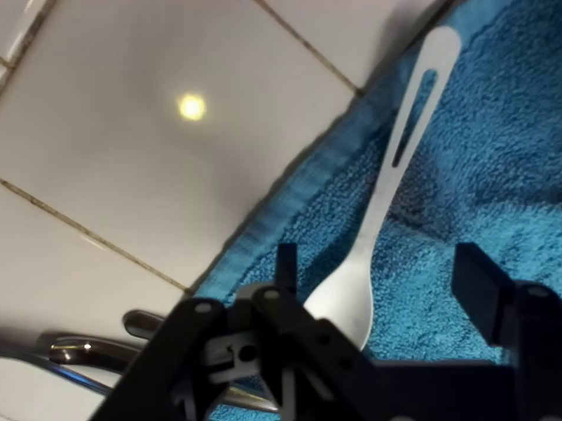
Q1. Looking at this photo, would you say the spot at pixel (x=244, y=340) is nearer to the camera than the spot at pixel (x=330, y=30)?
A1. Yes.

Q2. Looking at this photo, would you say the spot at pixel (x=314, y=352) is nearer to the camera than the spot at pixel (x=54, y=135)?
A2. Yes.

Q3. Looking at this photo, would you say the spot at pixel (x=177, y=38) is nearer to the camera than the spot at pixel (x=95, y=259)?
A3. Yes.

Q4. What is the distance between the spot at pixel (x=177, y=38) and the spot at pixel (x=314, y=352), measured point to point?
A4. 112mm.

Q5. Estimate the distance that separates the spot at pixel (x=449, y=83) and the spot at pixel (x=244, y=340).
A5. 116mm.

